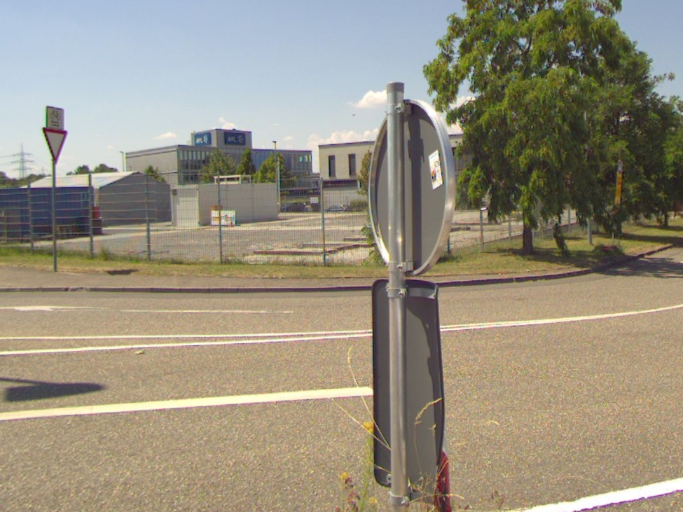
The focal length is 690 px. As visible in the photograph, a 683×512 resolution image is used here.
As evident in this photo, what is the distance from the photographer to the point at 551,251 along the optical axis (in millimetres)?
19297

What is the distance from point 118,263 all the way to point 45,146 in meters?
2.84

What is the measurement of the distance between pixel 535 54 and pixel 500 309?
10642 mm

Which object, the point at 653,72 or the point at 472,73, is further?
the point at 653,72

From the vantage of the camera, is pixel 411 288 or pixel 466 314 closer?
pixel 466 314

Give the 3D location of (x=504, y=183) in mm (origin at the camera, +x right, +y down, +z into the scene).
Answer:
(4612, -1955, 19203)

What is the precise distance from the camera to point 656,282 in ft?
44.1

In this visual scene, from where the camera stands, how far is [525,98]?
17.0m

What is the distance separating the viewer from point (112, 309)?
9.02 meters

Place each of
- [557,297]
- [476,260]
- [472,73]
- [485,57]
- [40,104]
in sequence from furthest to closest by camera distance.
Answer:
1. [485,57]
2. [472,73]
3. [476,260]
4. [40,104]
5. [557,297]

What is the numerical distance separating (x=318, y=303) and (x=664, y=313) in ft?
16.0

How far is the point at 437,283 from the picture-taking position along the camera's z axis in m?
13.4

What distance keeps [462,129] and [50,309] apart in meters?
13.1

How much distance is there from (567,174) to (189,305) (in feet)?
42.7

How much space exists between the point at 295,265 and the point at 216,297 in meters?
4.23

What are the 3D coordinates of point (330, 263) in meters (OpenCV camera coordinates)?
(-0.23, 0.14, 15.22)

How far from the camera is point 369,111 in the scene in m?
2.39

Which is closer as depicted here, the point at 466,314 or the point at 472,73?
the point at 466,314

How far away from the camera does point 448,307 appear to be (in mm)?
9576

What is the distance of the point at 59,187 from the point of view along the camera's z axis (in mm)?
41977

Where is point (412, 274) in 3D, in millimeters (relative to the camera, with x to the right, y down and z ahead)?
(1418, 335, 13778)

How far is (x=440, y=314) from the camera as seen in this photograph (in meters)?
8.93

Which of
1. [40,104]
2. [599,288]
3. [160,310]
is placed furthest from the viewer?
[40,104]
